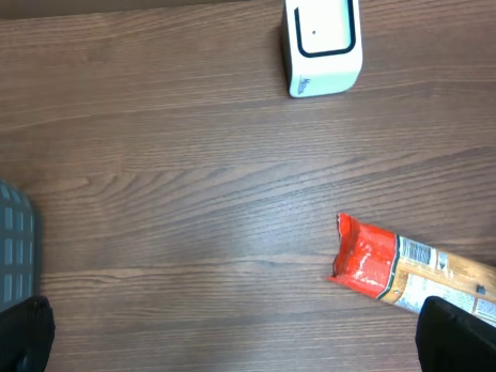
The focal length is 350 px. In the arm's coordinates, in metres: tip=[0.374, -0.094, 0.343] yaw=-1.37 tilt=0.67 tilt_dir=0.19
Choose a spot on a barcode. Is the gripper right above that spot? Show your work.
Barcode: at (416, 251)
Spot straight below the gripper: (226, 280)
Offset right in the picture ≈ 0.228 m
Offset up in the picture ≈ 0.036 m
Picture right, in the arm's axes = (cos(yaw), sin(yaw)) = (cos(-1.37), sin(-1.37)) = (0.199, -0.980)
Picture up, in the arm's axes = (-sin(yaw), cos(yaw)) = (0.980, 0.199)
Move = offset right × picture right + offset up × picture up = 0.228 × (0.199, -0.980) + 0.036 × (0.980, 0.199) = (0.081, -0.216) m
Goal = tip + move = (0.374, -0.094) + (0.081, -0.216) = (0.455, -0.310) m
Length of the move = √(0.081² + (-0.216)²) = 0.231 m
Lined up (within 0.02 m)? 0.231 ≥ 0.02, so no
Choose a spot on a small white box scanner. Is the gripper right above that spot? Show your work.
Small white box scanner: at (321, 21)
Spot straight below the gripper: (226, 280)
Offset right in the picture ≈ 0.112 m
Offset up in the picture ≈ 0.312 m
Picture right, in the arm's axes = (cos(yaw), sin(yaw)) = (cos(-1.37), sin(-1.37)) = (0.199, -0.980)
Picture up, in the arm's axes = (-sin(yaw), cos(yaw)) = (0.980, 0.199)
Move = offset right × picture right + offset up × picture up = 0.112 × (0.199, -0.980) + 0.312 × (0.980, 0.199) = (0.328, -0.048) m
Goal = tip + move = (0.374, -0.094) + (0.328, -0.048) = (0.702, -0.142) m
Length of the move = √(0.328² + (-0.048)²) = 0.331 m
Lined up (within 0.02 m)? 0.331 ≥ 0.02, so no
